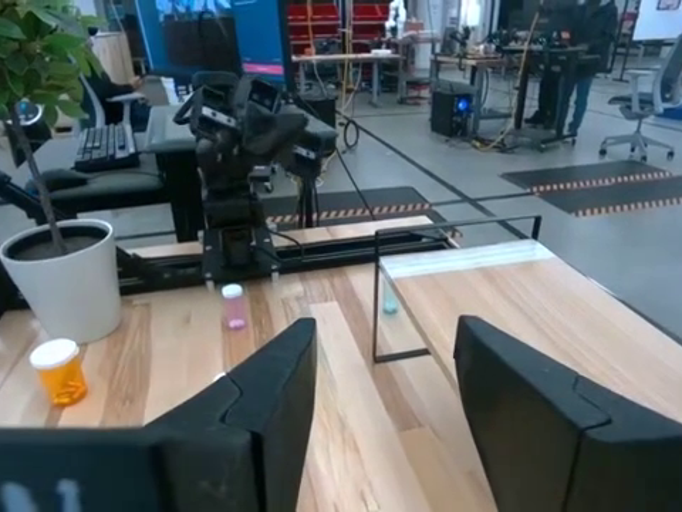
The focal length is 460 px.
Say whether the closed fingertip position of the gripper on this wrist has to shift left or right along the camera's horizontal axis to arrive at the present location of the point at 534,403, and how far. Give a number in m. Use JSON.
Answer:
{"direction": "right", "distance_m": 0.018}

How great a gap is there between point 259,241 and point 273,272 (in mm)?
74

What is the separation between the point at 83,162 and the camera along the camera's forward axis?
3.647 feet

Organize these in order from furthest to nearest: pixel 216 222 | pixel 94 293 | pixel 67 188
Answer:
pixel 67 188 → pixel 216 222 → pixel 94 293

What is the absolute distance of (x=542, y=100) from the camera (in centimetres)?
483.2

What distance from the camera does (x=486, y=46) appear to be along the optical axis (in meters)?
4.833

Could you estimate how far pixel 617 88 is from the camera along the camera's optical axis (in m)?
5.498

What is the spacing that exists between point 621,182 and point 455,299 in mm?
4174

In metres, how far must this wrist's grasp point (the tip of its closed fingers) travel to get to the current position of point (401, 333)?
0.542

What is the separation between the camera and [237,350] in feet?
2.006

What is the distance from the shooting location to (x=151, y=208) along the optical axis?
116.6 cm

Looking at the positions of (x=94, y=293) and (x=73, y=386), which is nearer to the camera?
(x=73, y=386)

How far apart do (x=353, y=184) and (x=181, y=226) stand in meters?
2.740

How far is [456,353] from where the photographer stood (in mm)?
105

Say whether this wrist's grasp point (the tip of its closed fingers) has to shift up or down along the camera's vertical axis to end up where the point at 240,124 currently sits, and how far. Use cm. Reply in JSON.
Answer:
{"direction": "up", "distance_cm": 17.4}

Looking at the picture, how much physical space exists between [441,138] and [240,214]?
4885 mm

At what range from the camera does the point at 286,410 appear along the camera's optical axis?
7.4cm

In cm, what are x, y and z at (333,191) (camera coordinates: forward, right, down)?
(371.7, -6.4, -51.8)

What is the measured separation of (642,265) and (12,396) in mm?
2971

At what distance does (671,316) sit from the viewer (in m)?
2.146

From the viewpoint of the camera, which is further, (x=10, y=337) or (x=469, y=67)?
(x=469, y=67)

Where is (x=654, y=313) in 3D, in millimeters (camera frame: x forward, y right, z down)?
(2172, 1494, 275)

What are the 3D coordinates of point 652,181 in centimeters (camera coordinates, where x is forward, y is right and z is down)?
(389.4, 266.2, -63.7)

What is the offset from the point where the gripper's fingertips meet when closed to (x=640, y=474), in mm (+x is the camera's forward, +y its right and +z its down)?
(-60, 21, 4)

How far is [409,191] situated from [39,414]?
341.0 centimetres

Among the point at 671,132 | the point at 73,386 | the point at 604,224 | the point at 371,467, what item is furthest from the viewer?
the point at 671,132

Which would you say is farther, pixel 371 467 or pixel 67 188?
pixel 67 188
